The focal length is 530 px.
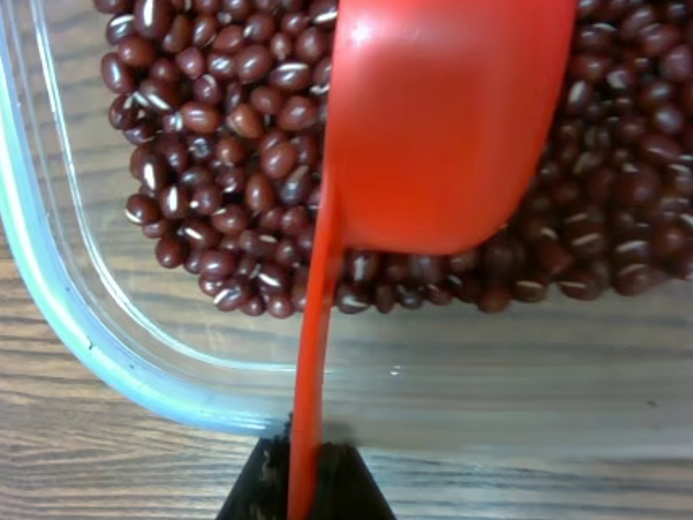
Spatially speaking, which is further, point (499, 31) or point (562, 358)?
point (562, 358)

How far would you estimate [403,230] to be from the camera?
0.087m

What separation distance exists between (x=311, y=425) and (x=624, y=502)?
12.5cm

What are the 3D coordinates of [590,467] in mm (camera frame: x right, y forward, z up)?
(70, 154, -59)

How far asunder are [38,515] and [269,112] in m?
0.195

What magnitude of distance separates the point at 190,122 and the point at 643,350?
0.127 metres

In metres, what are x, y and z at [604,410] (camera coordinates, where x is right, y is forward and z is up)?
(0.071, 0.148, -0.041)

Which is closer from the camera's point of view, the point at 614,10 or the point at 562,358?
the point at 614,10

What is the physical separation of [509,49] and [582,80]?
32mm

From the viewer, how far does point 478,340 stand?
15.1cm

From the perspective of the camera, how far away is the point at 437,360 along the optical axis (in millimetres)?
155

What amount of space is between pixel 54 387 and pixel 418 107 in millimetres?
171

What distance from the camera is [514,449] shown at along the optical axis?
0.512ft

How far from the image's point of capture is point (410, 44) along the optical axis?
2.92 inches

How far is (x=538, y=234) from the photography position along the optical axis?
10.1 centimetres

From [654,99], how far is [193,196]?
8.9 cm

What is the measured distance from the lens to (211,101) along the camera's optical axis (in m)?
0.101

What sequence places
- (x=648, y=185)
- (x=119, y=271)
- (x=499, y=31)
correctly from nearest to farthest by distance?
(x=499, y=31)
(x=648, y=185)
(x=119, y=271)

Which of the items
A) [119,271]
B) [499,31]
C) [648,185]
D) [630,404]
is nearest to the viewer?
[499,31]

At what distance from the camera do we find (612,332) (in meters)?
0.144

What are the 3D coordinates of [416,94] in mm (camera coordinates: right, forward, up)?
(10, 76, 24)

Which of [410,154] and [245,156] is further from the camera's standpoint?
[245,156]

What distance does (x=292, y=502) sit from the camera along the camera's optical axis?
0.066 m
